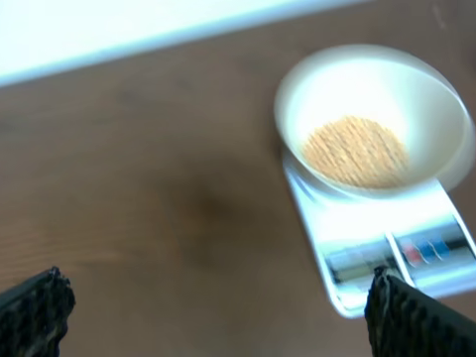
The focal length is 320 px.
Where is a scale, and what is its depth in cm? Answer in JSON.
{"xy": [403, 232], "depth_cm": 32.2}
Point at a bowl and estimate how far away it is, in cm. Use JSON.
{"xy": [365, 80], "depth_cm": 34.9}
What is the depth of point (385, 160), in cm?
33.6
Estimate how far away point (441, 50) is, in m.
0.453
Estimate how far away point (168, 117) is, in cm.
45.4
